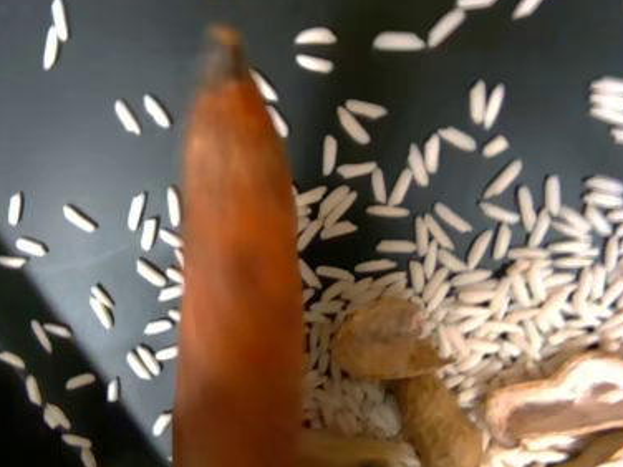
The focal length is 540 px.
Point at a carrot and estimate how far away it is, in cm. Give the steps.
Position in the image: (236, 429)
Edge pixels: (182, 305), (300, 312)
Size in the image = √((300 − 182)² + (312 − 305)²) = 118 px
Actual size ≈ 1.8 cm
Distance = focal length × actual size ÷ size in the image = 540 × 1.8 ÷ 118 = 8.2 cm
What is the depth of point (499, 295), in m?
0.09
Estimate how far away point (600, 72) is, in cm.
8.1
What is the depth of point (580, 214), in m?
0.09
